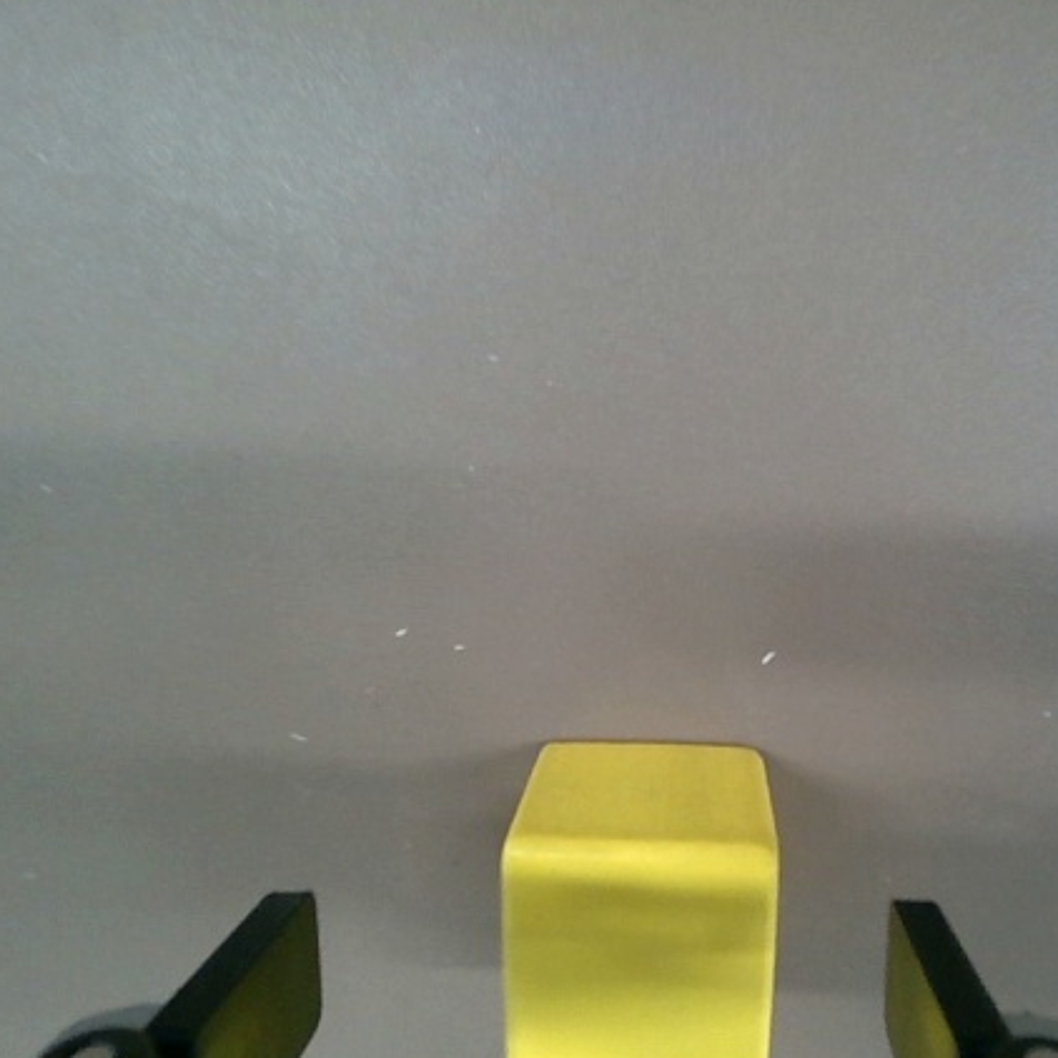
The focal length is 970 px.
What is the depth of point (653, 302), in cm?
19.4
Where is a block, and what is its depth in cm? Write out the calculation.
Location: (638, 946)
Opposite edges: (502, 915), (778, 915)
Apparent size = 778 - 502 = 276 px
Physical size ~ 4.8 cm
Depth = focal length * physical size / apparent size = 970 * 4.8 / 276 = 16.9 cm
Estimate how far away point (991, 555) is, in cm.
20.3
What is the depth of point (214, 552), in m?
0.21
